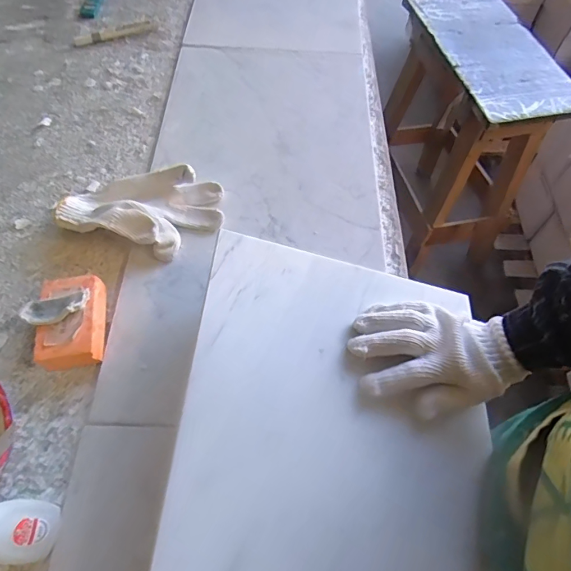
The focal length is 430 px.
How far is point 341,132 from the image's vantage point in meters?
0.630

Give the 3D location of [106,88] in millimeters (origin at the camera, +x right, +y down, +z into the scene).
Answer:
(-273, -302, 661)

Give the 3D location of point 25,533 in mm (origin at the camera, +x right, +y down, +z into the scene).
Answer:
(-208, 199, 346)

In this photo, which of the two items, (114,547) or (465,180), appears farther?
(465,180)

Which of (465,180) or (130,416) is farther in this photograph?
(465,180)

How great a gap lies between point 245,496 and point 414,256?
3.458 ft

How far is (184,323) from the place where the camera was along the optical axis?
462mm

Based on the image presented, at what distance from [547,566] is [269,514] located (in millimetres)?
183

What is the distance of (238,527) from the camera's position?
0.320 metres

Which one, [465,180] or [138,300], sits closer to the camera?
[138,300]

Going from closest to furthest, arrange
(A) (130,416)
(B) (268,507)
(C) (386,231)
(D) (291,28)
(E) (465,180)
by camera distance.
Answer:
1. (B) (268,507)
2. (A) (130,416)
3. (C) (386,231)
4. (D) (291,28)
5. (E) (465,180)

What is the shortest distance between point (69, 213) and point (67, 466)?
0.903ft

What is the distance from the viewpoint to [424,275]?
1.285 metres

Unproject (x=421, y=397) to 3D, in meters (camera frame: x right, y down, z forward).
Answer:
(0.127, 0.105, 0.404)

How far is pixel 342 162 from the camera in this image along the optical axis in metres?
0.596

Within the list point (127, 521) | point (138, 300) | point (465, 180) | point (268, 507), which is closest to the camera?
point (268, 507)

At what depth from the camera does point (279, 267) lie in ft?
1.446

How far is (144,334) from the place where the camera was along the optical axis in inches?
17.91

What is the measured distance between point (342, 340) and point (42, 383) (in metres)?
0.307

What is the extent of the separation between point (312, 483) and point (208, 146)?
1.487 feet

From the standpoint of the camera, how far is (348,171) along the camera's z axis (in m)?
0.588

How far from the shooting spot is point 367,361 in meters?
0.413

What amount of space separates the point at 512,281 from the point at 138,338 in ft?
4.009
